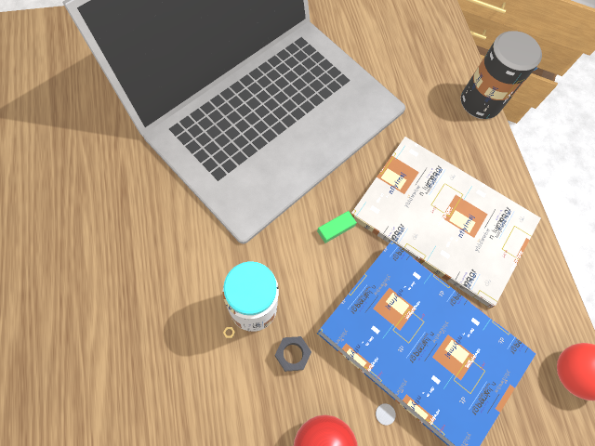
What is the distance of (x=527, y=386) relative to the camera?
0.579m

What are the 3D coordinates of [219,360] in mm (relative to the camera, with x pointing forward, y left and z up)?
(568, 96, -169)

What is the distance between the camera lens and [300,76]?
2.341ft

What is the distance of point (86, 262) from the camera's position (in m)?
0.602

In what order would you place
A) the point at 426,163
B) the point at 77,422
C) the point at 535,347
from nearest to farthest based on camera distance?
the point at 77,422 < the point at 535,347 < the point at 426,163

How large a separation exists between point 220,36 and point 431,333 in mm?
490

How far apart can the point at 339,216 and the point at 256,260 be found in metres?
0.129

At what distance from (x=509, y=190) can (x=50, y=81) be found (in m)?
0.705

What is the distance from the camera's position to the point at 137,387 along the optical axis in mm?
551

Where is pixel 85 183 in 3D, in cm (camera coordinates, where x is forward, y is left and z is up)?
(64.1, 29.5, 5.5)

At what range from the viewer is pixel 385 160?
68.3 centimetres

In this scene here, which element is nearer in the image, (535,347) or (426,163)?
(535,347)

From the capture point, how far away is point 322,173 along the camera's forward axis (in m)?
0.656

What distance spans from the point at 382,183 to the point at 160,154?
317 mm

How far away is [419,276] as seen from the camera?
23.10 inches

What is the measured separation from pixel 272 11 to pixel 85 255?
44.0 centimetres

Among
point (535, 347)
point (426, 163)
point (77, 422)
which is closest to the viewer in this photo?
point (77, 422)

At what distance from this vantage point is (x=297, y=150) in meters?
0.667

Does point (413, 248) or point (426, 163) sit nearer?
point (413, 248)

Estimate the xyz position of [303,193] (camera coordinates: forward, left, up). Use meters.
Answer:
(0.644, -0.008, 0.041)

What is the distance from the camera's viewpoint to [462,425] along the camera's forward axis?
1.728 ft

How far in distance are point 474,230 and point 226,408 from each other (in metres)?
0.399
